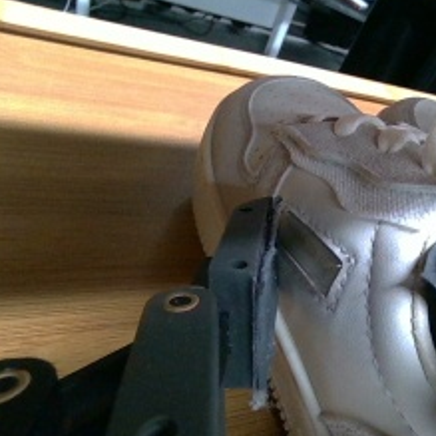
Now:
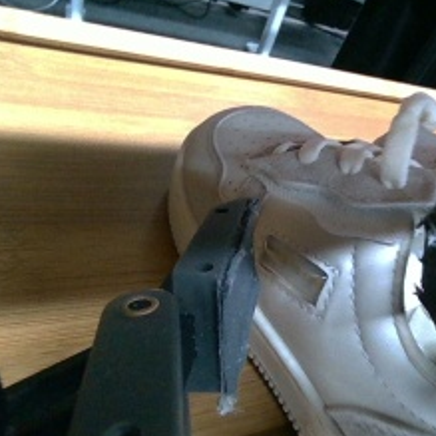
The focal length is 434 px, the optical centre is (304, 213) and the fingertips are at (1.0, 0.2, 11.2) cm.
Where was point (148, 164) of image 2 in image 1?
[136, 156]
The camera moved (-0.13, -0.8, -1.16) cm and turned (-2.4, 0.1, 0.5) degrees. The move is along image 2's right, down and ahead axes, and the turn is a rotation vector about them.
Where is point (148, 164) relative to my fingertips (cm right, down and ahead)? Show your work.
Match in image 1: (136, 156)
Lens distortion: small
Corrected for the turn = (136, 156) rotated by (2.4, -0.1, -0.5) degrees = (133, 139)
Shift in y = 139 - 164 = -25 px
Pixels from centre = 139 - 213 = -74 px
Depth = (focal length * move down - pixels from centre * move ahead) / shift = (434 * (-0.8) - (-74) * (-1.16)) / (-25) = (-347.2 - 85.84) / (-25) = -433.04 / (-25) = 17.3 cm
Right of the camera = (x - centre x) * depth / focal length = (148 - 304) * 17.3 / 434 = -6.2 cm
Down from the camera = (y - centre y) * depth / focal length = (164 - 213) * 17.3 / 434 = -2.0 cm
Offset = (right, down, depth) - fingertips = (-6.2, -2.0, 17.3) - (1.0, 0.2, 11.2) = (-7.2, -2.2, 6.1) cm
Would closing now pinch that exact spot? no
